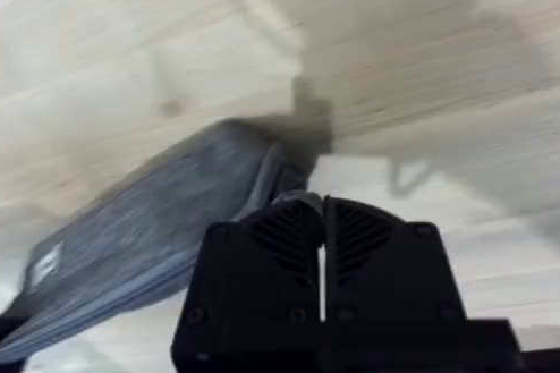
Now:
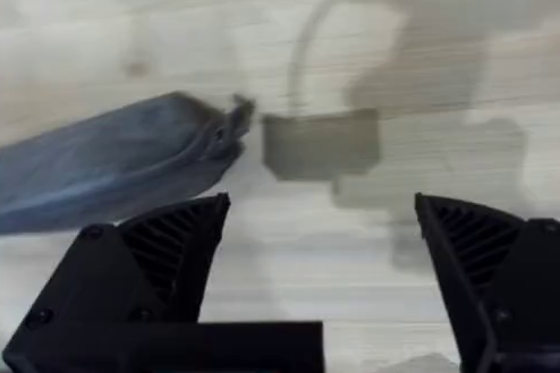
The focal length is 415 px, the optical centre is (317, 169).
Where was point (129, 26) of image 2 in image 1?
[148, 61]
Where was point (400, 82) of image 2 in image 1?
[504, 59]
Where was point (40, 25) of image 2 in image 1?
[48, 81]
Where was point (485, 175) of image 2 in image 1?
out of view
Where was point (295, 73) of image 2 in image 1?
[362, 74]
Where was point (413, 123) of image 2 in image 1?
[523, 104]
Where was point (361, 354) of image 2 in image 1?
hidden
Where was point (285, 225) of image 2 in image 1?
hidden
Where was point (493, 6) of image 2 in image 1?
out of view
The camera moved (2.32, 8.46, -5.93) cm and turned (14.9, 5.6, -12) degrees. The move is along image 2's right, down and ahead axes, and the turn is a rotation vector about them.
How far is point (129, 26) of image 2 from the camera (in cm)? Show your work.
Same point in image 1: (148, 61)
Lens distortion: small
Corrected for the turn = (148, 61) rotated by (-14.9, -5.6, 12) degrees = (123, 132)
Parallax in y = 132 - 26 = 106 px
Pixels from centre = 132 - 169 = -37 px
Depth = (focal length * move down - pixels from centre * move ahead) / parallax = (415 * 8.46 - (-37) * (-5.93)) / 106 = (3510.9 - 219.41) / 106 = 3291.49 / 106 = 31.1 cm
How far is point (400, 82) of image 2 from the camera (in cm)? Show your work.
Same point in image 1: (504, 59)
Lens distortion: small
Corrected for the turn = (504, 59) rotated by (-14.9, -5.6, 12) degrees = (460, 205)
Parallax in y = 205 - 82 = 123 px
Pixels from centre = 205 - 169 = 36 px
Depth = (focal length * move down - pixels from centre * move ahead) / parallax = (415 * 8.46 - 36 * (-5.93)) / 123 = (3510.9 - (-213.48)) / 123 = 3724.38 / 123 = 30.3 cm
